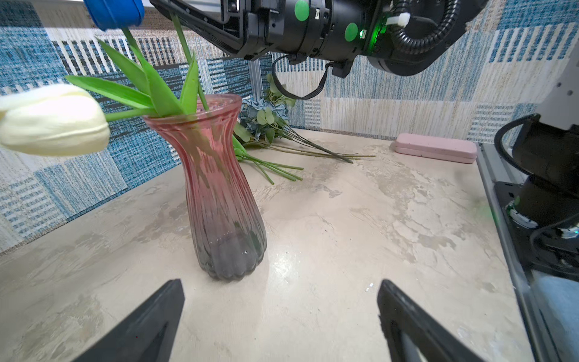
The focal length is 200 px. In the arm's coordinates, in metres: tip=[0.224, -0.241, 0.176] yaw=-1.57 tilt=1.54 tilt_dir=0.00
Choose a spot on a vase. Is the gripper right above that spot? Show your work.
Vase: pixel (228, 230)
Going straight down, the gripper lands: below the image
Error right in the image ~ -0.068 m
Error up in the image ~ 0.131 m
Image right, in the arm's axes = (cos(yaw), sin(yaw)) = (cos(-1.57), sin(-1.57)) = (0.001, -1.000)
Image up, in the arm's axes = (-sin(yaw), cos(yaw)) = (1.000, 0.001)
Move = error right * image right + error up * image up = -0.068 * (0.001, -1.000) + 0.131 * (1.000, 0.001) = (0.131, 0.068) m
Target = tip + move = (0.224, -0.241) + (0.131, 0.068) = (0.355, -0.173) m
Distance to move = sqrt(0.131**2 + 0.068**2) = 0.148 m
Lined up (within 0.02 m)? 0.148 >= 0.02, so no
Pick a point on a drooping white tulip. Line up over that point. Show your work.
Drooping white tulip: pixel (53, 122)
Going straight down, the gripper lands: below the image
Error right in the image ~ -0.105 m
Error up in the image ~ 0.045 m
Image right, in the arm's axes = (cos(yaw), sin(yaw)) = (cos(-1.57), sin(-1.57)) = (0.001, -1.000)
Image up, in the arm's axes = (-sin(yaw), cos(yaw)) = (1.000, 0.001)
Move = error right * image right + error up * image up = -0.105 * (0.001, -1.000) + 0.045 * (1.000, 0.001) = (0.045, 0.105) m
Target = tip + move = (0.224, -0.241) + (0.045, 0.105) = (0.269, -0.136) m
Distance to move = sqrt(0.045**2 + 0.105**2) = 0.114 m
Lined up before the move (within 0.02 m)? 0.114 >= 0.02, so no
